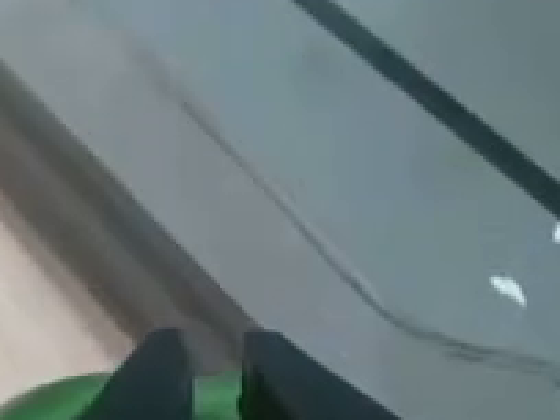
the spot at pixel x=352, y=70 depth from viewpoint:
5.5 ft
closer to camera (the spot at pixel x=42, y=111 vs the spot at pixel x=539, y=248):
the spot at pixel x=42, y=111
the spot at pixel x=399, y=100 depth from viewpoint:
5.4 ft
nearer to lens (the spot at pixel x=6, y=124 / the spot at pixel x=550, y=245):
the spot at pixel x=6, y=124
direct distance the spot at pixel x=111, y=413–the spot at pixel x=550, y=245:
5.0 ft
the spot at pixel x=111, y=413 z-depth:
0.3 ft
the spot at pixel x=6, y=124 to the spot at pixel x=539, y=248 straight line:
4.5 ft
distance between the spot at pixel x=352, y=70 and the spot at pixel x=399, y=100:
0.3 ft
